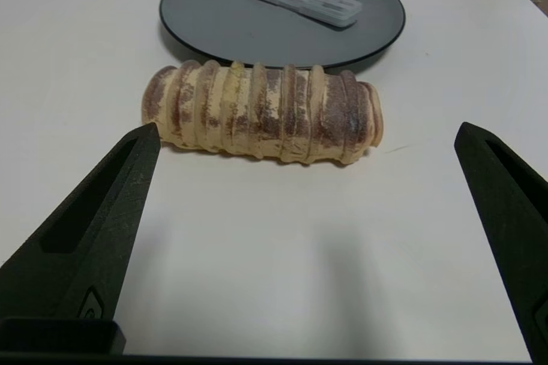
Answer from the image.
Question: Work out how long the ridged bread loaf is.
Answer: about 5.9 inches

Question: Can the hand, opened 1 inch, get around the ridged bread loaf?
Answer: nope

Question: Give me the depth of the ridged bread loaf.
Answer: about 9.2 inches

